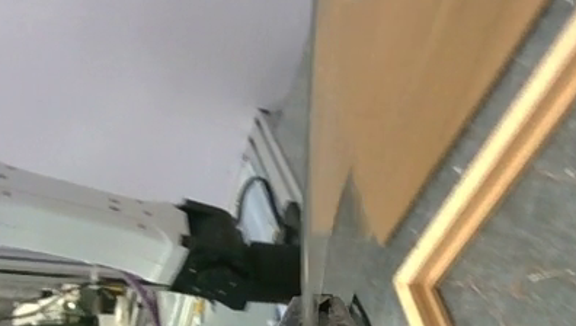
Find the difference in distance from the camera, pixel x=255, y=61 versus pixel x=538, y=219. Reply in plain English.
Pixel x=255, y=61 is farther by 50.1cm.
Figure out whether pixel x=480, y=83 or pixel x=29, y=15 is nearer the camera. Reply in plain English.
Pixel x=480, y=83 is the nearer one.
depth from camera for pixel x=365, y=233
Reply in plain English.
Somewhere near 55.8cm.
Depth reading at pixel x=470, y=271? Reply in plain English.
That's 41.5cm.
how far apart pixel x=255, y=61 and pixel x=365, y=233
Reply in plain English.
Close to 38.1cm.
